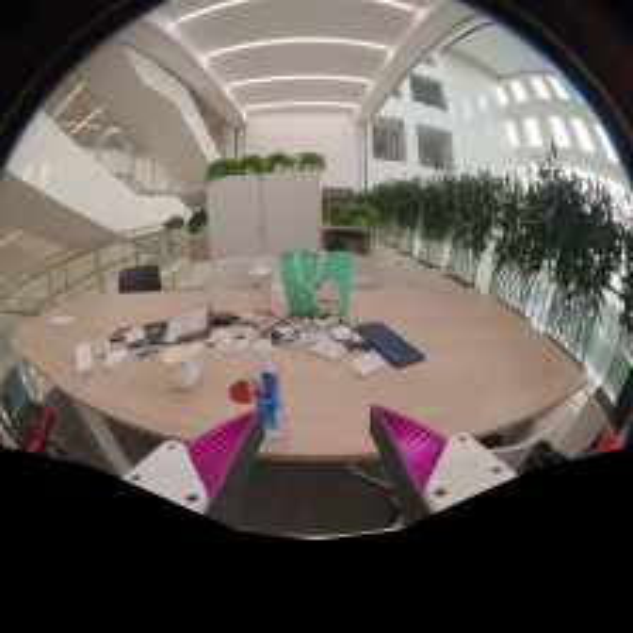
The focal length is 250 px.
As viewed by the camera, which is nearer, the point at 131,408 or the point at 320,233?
the point at 131,408

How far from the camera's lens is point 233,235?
9.863ft

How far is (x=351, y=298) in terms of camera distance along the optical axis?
1.241m

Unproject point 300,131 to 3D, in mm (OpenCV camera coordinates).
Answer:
(-537, -5764, 6136)

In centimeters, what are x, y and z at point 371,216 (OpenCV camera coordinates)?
(74.3, -137.4, 318.7)

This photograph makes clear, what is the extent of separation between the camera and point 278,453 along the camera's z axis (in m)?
0.422

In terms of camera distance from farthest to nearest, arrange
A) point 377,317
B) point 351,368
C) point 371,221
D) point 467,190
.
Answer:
point 371,221 > point 467,190 > point 377,317 > point 351,368

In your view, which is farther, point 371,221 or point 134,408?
point 371,221

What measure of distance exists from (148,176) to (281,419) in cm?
560.4

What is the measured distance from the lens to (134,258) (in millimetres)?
3705

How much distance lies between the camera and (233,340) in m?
0.824

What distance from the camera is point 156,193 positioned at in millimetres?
3923

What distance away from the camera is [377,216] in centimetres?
319.6

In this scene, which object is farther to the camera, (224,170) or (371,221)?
(371,221)

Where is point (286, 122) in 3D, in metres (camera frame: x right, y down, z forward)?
(-0.986, -6.066, 5.960)

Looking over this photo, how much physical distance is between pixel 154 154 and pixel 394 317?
18.227 ft

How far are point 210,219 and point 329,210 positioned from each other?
1.597 meters

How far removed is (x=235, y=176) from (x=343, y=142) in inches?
215.68

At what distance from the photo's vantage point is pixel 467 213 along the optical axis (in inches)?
98.09

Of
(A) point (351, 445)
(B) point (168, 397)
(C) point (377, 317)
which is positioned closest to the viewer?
(A) point (351, 445)

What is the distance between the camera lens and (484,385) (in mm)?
571

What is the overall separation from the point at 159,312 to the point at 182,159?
5.477 metres

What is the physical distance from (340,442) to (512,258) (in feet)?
8.562
